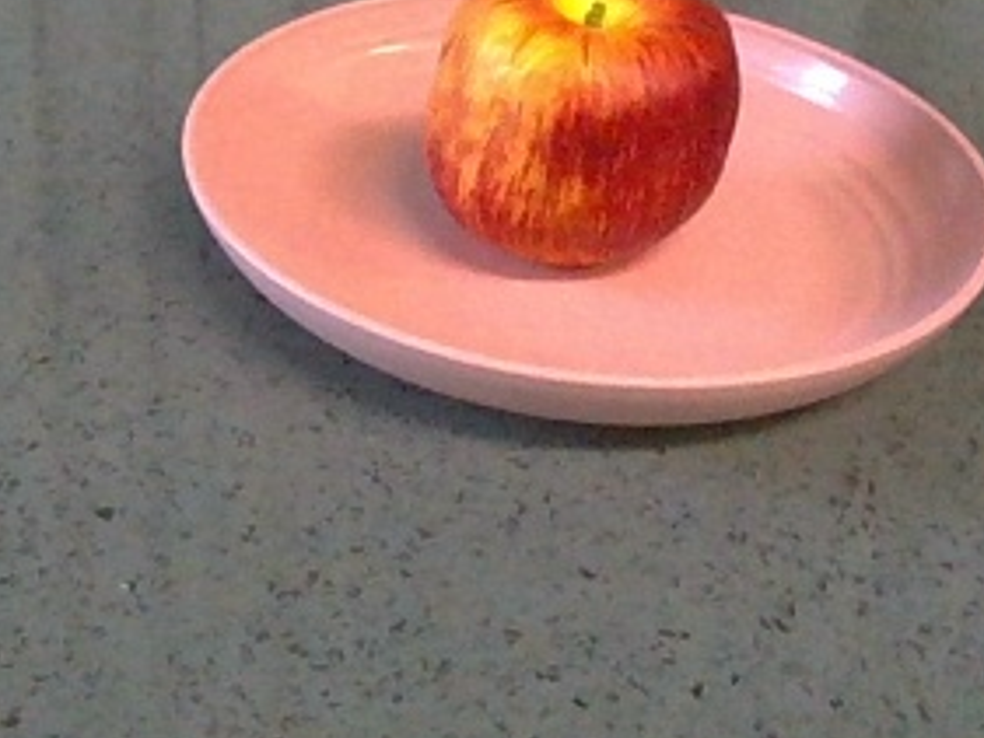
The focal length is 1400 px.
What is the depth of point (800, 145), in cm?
37.7
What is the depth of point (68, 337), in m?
0.315
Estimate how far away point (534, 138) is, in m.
0.298
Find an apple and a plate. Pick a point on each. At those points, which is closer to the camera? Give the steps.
Apple: pixel (583, 106), depth ≈ 29.4 cm
Plate: pixel (849, 236), depth ≈ 34.4 cm
Depths: 29.4 < 34.4
Answer: apple
